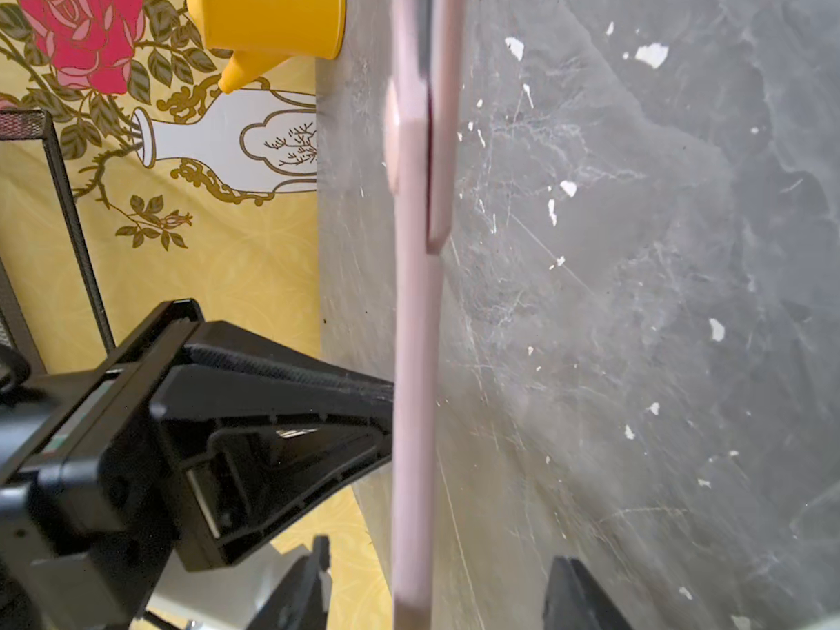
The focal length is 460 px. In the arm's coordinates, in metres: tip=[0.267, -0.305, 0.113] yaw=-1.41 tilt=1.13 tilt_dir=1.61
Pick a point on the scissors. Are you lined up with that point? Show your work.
Scissors: pixel (432, 112)
Where the gripper would land if lowered straight down: (429, 583)
Error right in the picture ≈ -0.002 m
Error up in the picture ≈ 0.084 m
Picture right, in the arm's axes = (cos(yaw), sin(yaw)) = (cos(-1.41), sin(-1.41)) = (0.160, -0.987)
Picture up, in the arm's axes = (-sin(yaw), cos(yaw)) = (0.987, 0.160)
Move = error right × picture right + error up × picture up = -0.002 × (0.160, -0.987) + 0.084 × (0.987, 0.160) = (0.083, 0.015) m
New position = tip + move = (0.267, -0.305) + (0.083, 0.015) = (0.350, -0.290) m
Length of the move = √(0.083² + 0.015²) = 0.084 m
Lined up (within 0.02 m)? 0.084 ≥ 0.02, so no
